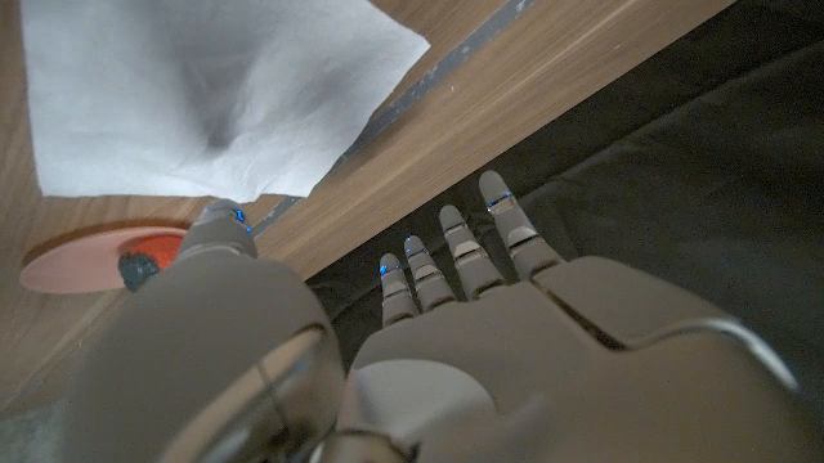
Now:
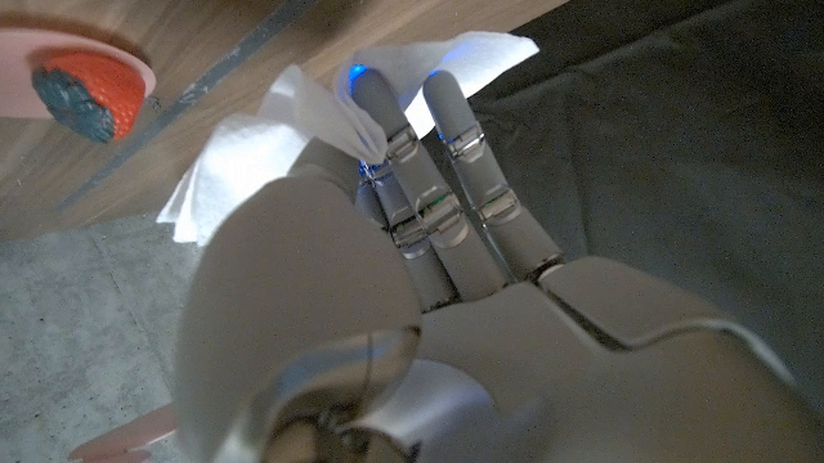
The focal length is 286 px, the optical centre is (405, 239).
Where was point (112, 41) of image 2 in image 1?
[180, 226]
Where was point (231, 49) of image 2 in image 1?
[267, 213]
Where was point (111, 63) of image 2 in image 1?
[177, 241]
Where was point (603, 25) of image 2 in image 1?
[570, 143]
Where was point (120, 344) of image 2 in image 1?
out of view
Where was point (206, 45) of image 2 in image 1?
[248, 214]
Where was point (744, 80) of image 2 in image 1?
[714, 165]
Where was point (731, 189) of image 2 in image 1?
[752, 261]
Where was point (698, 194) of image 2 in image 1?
[719, 270]
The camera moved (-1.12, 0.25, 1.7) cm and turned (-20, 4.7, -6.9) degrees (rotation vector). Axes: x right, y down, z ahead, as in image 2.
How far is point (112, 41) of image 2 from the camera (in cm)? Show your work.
In image 1: (180, 226)
Lens distortion: small, but non-square pixels can throw off triangulation
Depth by eye ≈ 15.6 cm
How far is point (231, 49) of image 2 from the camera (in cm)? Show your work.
In image 1: (267, 213)
Lens distortion: small, but non-square pixels can throw off triangulation
Depth by eye ≈ 19.6 cm
